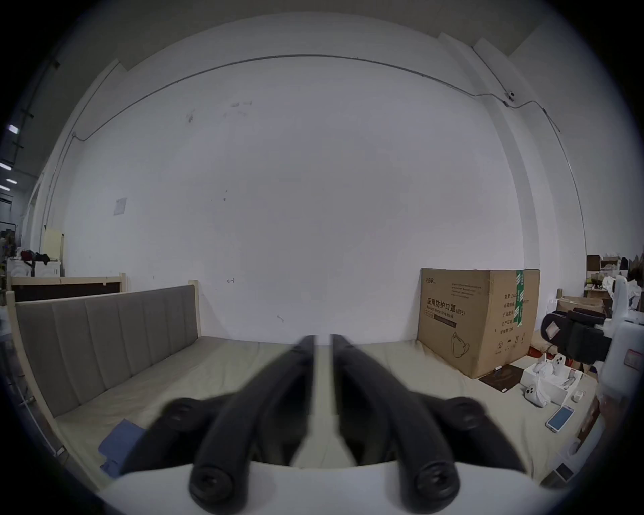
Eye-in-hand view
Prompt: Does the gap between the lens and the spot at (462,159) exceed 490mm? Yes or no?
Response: yes

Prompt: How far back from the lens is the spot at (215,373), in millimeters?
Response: 665mm

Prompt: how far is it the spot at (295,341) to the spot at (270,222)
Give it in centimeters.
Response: 77.4cm

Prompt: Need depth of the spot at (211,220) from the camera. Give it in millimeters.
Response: 1144mm

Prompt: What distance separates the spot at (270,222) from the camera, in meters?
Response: 1.160m

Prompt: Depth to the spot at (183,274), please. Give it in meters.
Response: 1.121m

